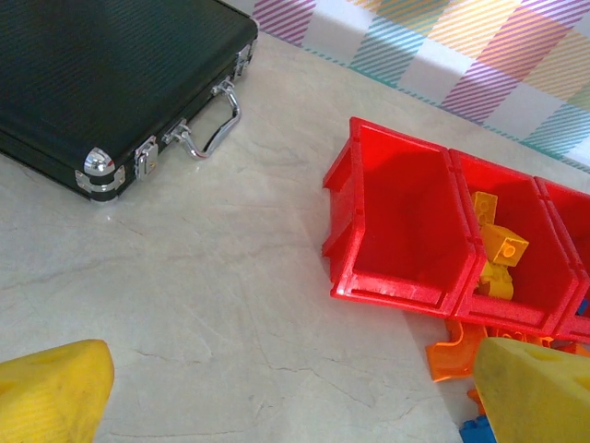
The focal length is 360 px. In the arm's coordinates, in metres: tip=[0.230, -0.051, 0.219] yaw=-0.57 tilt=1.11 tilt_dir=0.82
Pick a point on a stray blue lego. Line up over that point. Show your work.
Stray blue lego: at (581, 311)
Going straight down, the gripper lands at: (192, 436)
Error right in the picture: about 0.392 m
Error up in the picture: about 0.123 m
Picture right, in the arm's axes = (cos(yaw), sin(yaw)) = (cos(-0.57), sin(-0.57)) = (0.842, -0.540)
Picture up, in the arm's axes = (-sin(yaw), cos(yaw)) = (0.540, 0.842)
Move = error right * picture right + error up * picture up = 0.392 * (0.842, -0.540) + 0.123 * (0.540, 0.842) = (0.396, -0.108) m
Target = tip + move = (0.230, -0.051) + (0.396, -0.108) = (0.626, -0.159) m
Distance to move = sqrt(0.396^2 + (-0.108)^2) = 0.410 m
Already lined up (within 0.02 m)? 0.410 >= 0.02, so no
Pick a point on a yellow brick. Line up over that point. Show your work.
Yellow brick: at (504, 246)
Going straight down, the gripper lands at: (192, 436)
Error right in the picture: about 0.301 m
Error up in the picture: about 0.181 m
Picture right, in the arm's axes = (cos(yaw), sin(yaw)) = (cos(-0.57), sin(-0.57)) = (0.842, -0.540)
Picture up, in the arm's axes = (-sin(yaw), cos(yaw)) = (0.540, 0.842)
Move = error right * picture right + error up * picture up = 0.301 * (0.842, -0.540) + 0.181 * (0.540, 0.842) = (0.351, -0.010) m
Target = tip + move = (0.230, -0.051) + (0.351, -0.010) = (0.581, -0.061) m
Distance to move = sqrt(0.351^2 + (-0.010)^2) = 0.351 m
Already lined up (within 0.02 m)? 0.351 >= 0.02, so no
